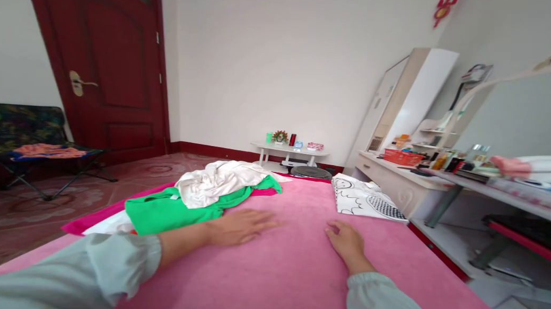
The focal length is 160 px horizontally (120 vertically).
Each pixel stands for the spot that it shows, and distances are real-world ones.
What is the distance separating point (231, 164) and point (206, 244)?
441mm

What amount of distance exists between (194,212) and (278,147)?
188.9 cm

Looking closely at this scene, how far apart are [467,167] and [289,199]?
83.5cm

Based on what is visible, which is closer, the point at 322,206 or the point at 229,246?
the point at 229,246

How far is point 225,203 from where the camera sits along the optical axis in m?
0.467

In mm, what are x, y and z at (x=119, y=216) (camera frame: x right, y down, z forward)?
(-335, 180, 360)

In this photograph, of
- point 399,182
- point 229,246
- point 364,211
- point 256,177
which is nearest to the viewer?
point 229,246

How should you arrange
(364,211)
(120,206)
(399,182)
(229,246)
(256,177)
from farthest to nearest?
(399,182)
(256,177)
(364,211)
(120,206)
(229,246)

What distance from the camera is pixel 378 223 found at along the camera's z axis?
46.9cm

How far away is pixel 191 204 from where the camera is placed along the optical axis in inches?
16.61

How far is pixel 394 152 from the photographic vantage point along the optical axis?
1121 millimetres

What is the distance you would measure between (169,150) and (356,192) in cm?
327.6

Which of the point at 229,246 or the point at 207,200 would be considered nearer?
the point at 229,246

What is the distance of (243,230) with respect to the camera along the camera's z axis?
330 mm

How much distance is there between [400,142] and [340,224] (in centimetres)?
142.0

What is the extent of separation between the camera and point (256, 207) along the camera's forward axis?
503 millimetres

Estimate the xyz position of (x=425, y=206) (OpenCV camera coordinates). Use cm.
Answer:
(63.7, 29.6, 62.7)

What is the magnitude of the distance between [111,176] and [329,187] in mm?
2324

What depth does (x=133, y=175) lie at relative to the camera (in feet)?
6.499

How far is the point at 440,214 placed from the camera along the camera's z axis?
591mm

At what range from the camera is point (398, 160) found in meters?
1.033

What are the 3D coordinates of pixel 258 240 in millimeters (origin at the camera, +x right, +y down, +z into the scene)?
(-40, 263, 355)

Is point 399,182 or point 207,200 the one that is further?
point 399,182
